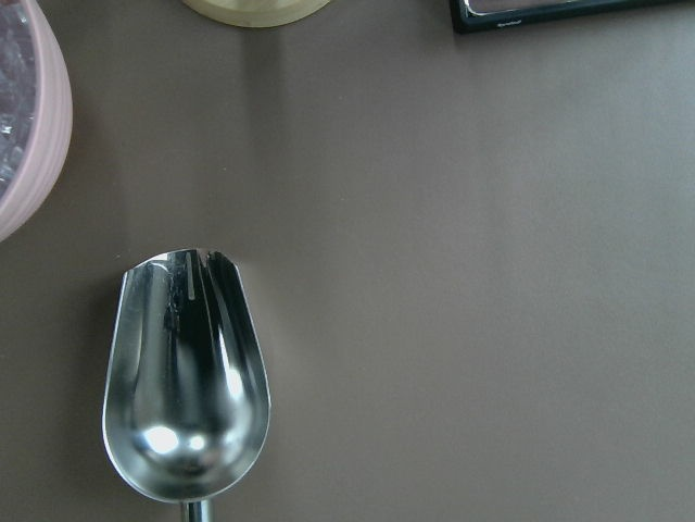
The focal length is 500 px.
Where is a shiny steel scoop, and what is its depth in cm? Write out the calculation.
Pixel: (187, 399)
Endpoints: (175, 502), (205, 251)
Size in pixels = √((205 - 175)² + (502 - 251)²) = 253 px
Real size ≈ 15.0 cm
Distance from the camera = focal length · real size / size in pixels = 500 · 15.0 / 253 = 29.6 cm
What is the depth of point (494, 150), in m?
0.34
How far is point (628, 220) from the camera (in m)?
0.34
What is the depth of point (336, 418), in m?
0.34
